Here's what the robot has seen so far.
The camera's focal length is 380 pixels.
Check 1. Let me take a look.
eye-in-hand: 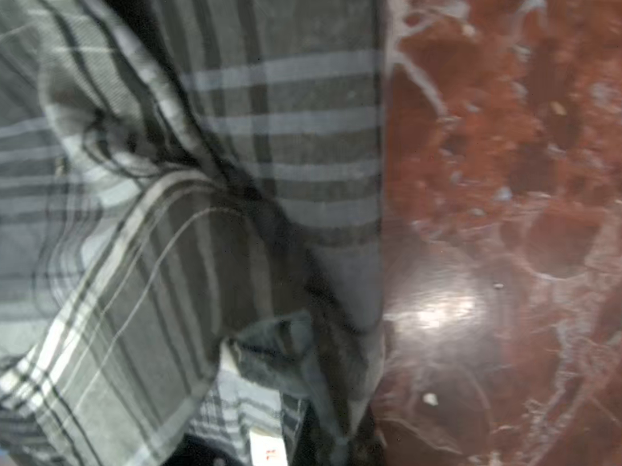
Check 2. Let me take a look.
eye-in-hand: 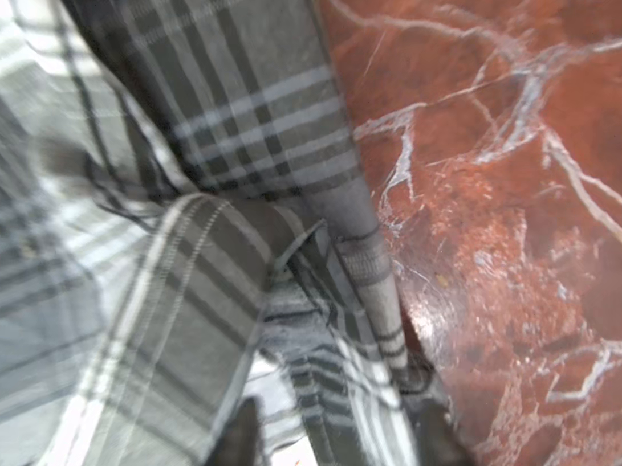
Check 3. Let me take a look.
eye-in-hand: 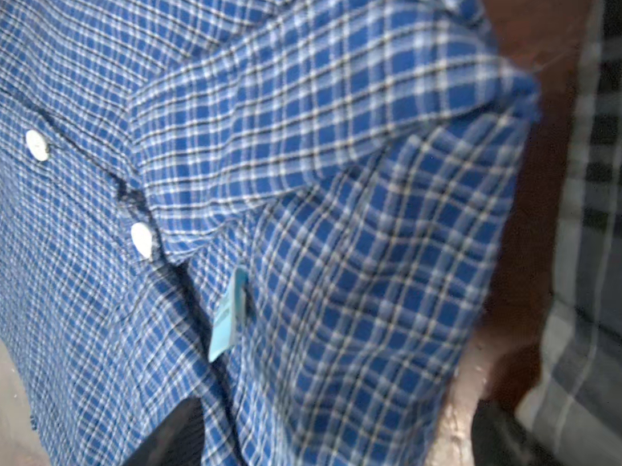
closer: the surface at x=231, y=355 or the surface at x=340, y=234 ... surface at x=340, y=234
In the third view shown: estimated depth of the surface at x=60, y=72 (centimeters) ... 17.7
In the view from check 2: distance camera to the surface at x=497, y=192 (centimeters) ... 14.6
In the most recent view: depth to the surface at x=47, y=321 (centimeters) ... 21.1
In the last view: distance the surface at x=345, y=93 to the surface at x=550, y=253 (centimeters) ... 5.9
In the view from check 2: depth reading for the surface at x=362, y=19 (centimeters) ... 13.0
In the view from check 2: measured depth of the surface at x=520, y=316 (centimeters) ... 16.0
